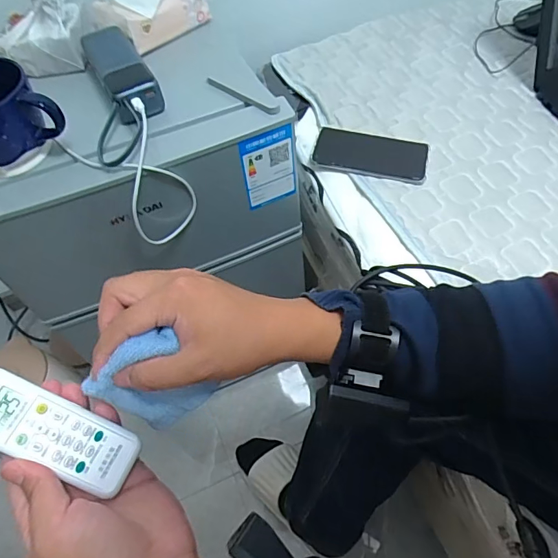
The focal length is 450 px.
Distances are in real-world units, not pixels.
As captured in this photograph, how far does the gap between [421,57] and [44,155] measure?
25.51 inches

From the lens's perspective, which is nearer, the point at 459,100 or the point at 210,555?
the point at 459,100

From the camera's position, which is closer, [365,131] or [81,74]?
[81,74]

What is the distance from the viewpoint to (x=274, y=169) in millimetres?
552

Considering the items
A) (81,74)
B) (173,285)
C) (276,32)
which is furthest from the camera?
(276,32)

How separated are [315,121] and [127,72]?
0.320 m

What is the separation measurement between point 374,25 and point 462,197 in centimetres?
45.3

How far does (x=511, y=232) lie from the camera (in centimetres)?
58.5

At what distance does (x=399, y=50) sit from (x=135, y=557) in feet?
2.799

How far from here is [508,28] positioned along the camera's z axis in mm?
831

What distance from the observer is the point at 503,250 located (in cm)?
57.2

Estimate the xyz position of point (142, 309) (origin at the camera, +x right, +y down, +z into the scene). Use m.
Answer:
(-0.095, 0.021, 0.311)

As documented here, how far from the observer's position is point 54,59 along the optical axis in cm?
58.2

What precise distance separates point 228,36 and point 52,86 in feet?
2.247

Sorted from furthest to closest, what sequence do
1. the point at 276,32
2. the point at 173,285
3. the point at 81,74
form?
the point at 276,32, the point at 81,74, the point at 173,285

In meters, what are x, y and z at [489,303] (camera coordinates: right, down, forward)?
(0.160, 0.019, 0.341)

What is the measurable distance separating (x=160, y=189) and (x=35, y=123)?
14.3cm

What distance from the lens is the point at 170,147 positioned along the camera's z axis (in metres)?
0.523

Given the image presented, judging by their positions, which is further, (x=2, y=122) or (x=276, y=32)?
(x=276, y=32)

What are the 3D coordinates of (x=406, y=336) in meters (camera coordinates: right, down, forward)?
(0.095, 0.043, 0.333)

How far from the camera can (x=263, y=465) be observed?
84.6 centimetres

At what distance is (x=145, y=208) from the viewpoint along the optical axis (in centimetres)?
52.0

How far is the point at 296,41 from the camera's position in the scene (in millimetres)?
1228
